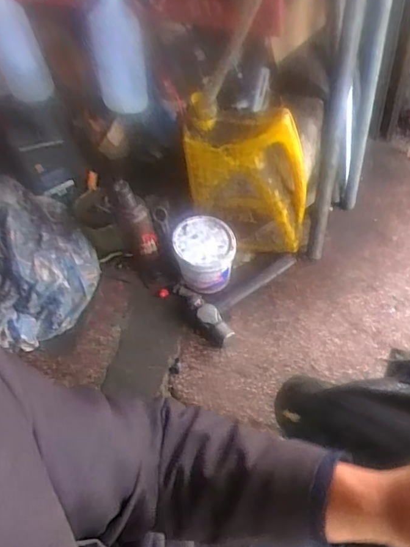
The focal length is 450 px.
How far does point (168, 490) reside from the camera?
0.309m

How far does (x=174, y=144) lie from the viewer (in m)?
1.083

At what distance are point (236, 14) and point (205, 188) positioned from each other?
0.269m

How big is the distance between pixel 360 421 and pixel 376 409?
0.022 meters

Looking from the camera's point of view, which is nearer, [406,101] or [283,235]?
[283,235]

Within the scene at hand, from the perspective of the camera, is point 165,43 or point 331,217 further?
point 331,217

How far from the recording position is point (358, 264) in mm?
1005

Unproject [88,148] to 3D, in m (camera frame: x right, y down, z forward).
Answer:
(-0.237, -0.247, 1.179)

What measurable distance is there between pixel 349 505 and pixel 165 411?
0.156m

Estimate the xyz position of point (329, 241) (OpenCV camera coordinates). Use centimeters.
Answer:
(28.5, -6.7, 104.2)

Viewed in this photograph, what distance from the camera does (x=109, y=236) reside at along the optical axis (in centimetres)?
106.4

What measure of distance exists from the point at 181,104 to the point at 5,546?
0.936 m

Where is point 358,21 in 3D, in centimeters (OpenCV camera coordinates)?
(29.0, -43.5, 92.0)

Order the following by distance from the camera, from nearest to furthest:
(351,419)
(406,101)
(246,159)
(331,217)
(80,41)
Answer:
(351,419) < (246,159) < (80,41) < (331,217) < (406,101)

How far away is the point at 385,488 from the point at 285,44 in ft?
3.599

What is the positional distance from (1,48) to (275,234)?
56.3 cm

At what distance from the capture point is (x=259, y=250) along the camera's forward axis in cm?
103.3

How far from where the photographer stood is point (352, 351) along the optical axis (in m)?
0.902

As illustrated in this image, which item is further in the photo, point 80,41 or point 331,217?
point 331,217

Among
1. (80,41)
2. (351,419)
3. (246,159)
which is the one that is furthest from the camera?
(80,41)

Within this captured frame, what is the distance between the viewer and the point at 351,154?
1.036 metres

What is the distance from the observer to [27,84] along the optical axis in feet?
3.388

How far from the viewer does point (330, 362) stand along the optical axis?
902mm
